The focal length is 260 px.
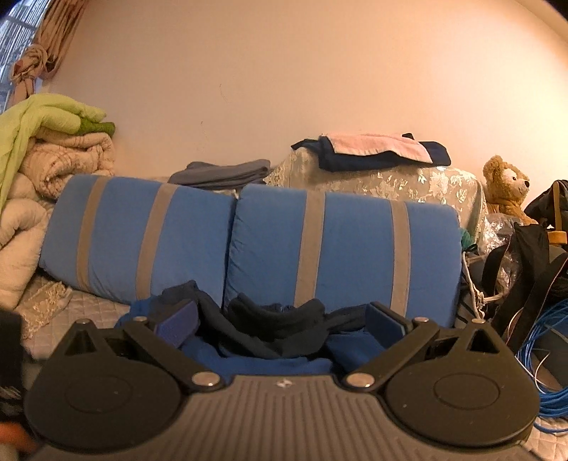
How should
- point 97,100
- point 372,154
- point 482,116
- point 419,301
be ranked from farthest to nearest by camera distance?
point 97,100, point 482,116, point 372,154, point 419,301

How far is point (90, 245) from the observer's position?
54.4cm

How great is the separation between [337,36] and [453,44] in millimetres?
536

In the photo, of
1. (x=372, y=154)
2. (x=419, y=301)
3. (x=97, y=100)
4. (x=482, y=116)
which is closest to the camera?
(x=419, y=301)

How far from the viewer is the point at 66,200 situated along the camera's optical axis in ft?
1.821

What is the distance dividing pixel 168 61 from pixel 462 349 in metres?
1.219

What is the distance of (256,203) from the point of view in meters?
0.607

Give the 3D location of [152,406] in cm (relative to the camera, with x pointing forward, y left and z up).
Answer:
(4.3, 2.8, -3.5)

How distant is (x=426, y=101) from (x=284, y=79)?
1.781ft

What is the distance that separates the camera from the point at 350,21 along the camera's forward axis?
75.0 cm

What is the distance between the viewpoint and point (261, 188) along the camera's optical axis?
0.635 m

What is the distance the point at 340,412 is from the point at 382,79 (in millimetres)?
1043

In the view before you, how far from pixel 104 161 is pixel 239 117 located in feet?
1.864

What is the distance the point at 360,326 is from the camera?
1.422 feet

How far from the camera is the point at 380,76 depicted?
2.605 ft

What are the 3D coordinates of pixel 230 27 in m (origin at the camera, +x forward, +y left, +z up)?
(0.789, 0.212, 0.857)

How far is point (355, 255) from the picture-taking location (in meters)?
0.560

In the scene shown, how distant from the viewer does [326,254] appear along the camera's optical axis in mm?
564

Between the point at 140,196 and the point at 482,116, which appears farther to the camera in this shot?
the point at 482,116

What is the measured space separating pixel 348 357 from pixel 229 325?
0.207m

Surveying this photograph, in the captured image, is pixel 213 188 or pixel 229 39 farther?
pixel 229 39

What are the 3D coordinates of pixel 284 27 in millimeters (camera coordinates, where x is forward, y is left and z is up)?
(778, -5, 832)

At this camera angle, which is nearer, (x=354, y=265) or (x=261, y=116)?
(x=354, y=265)
